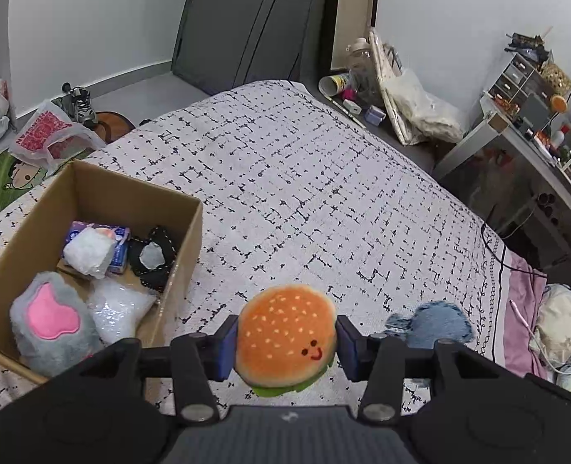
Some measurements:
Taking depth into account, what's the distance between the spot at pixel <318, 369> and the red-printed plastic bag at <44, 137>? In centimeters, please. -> 115.1
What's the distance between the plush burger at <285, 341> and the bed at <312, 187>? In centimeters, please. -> 39.4
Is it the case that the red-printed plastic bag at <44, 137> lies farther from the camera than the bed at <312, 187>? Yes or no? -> Yes
